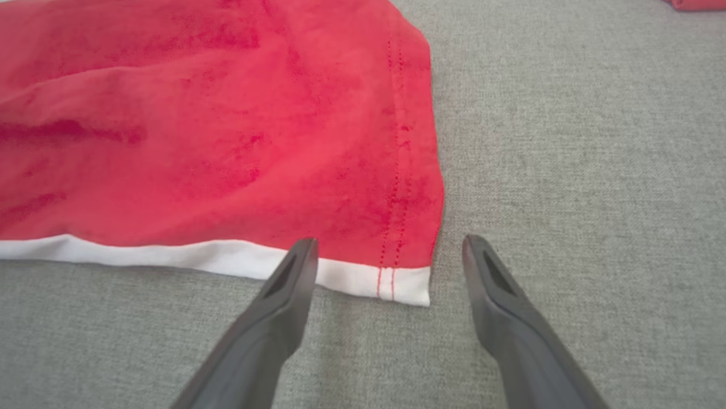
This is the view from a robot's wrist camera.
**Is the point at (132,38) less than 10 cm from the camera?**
No.

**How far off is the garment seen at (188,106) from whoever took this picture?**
17.8 cm.

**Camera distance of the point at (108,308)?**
14.1 cm.

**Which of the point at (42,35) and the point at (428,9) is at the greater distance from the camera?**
The point at (428,9).

